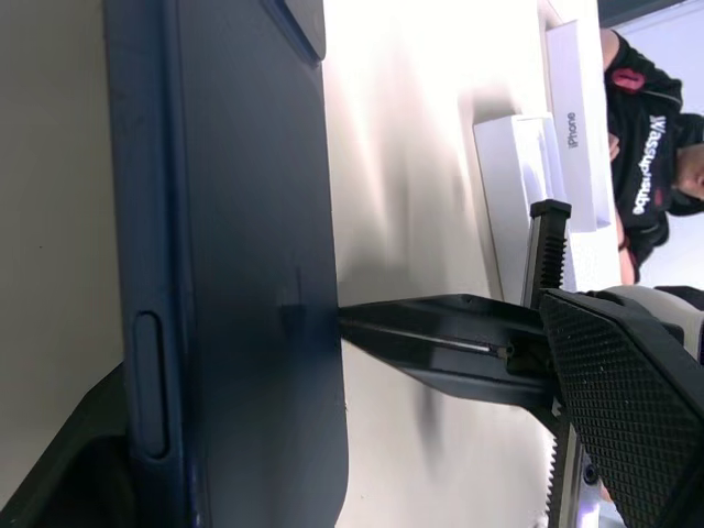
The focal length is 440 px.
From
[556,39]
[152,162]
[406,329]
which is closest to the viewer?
[152,162]

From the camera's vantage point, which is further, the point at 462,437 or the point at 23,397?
the point at 462,437

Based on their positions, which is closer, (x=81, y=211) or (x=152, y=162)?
(x=152, y=162)

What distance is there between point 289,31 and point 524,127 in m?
0.204

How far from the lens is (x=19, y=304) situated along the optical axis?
7.0 cm

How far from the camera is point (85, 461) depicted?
5.9 cm

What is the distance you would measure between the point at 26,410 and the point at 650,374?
3.92 inches

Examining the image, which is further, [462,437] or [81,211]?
[462,437]

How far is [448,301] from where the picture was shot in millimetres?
134

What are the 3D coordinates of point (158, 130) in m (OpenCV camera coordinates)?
(-0.025, -0.017, 0.055)

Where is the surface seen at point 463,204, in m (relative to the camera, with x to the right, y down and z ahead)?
(0.054, -0.030, 0.213)

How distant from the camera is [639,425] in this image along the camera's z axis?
2.57 inches

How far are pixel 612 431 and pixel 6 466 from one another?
0.102 m

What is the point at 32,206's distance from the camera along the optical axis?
73 millimetres

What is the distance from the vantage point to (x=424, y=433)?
174 mm

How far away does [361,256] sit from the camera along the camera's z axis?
0.146m

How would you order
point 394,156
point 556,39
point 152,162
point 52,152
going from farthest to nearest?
point 556,39, point 394,156, point 52,152, point 152,162

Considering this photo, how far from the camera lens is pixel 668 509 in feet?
0.197

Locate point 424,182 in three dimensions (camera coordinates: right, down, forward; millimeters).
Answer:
(30, -35, 183)

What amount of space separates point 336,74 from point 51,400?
11.8 centimetres

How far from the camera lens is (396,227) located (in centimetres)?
16.6

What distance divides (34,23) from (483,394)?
5.63 inches

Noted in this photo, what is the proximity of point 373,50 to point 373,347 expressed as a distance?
4.20 inches
